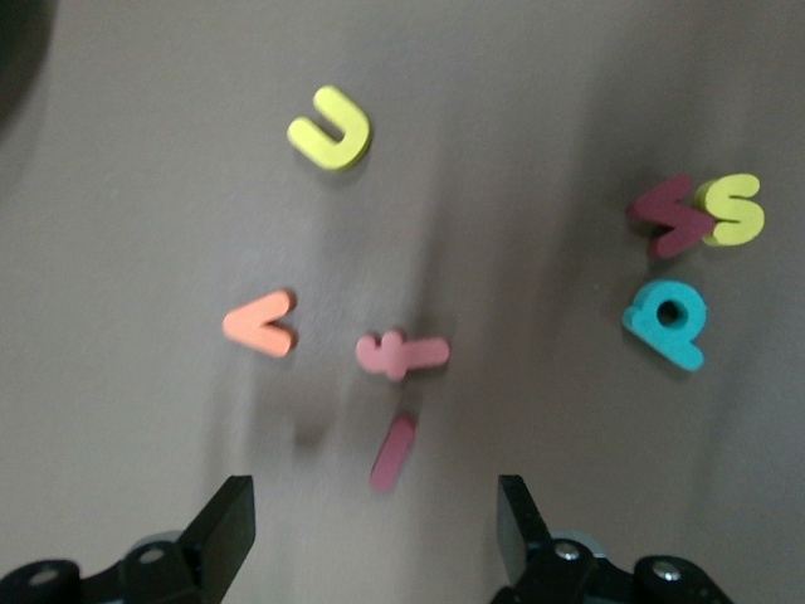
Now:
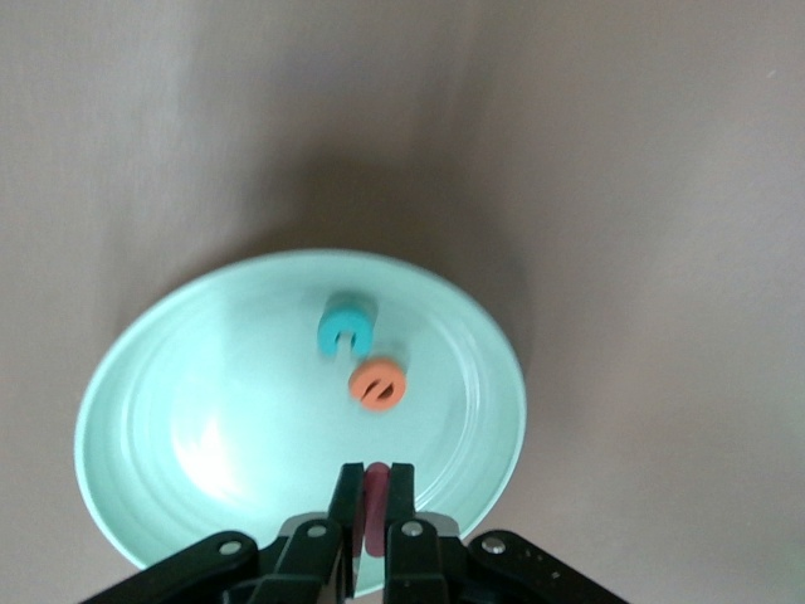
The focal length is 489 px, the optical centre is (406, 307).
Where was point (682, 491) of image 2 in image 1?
out of view
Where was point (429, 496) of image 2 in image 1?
out of view
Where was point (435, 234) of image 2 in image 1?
out of view
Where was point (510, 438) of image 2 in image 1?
out of view
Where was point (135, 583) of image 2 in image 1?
on the gripper
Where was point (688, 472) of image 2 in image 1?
out of view
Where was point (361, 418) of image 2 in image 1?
out of view
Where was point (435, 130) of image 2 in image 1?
out of view
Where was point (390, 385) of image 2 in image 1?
out of view
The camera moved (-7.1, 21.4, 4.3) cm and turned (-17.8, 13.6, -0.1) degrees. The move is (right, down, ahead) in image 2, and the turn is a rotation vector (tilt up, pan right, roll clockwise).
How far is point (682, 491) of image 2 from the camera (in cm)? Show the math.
Same point in image 1: out of view, so can't triangulate
Estimated depth ≈ 32.7 cm
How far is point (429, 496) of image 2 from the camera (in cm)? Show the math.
Same point in image 1: out of view, so can't triangulate
Estimated depth ≈ 26.7 cm
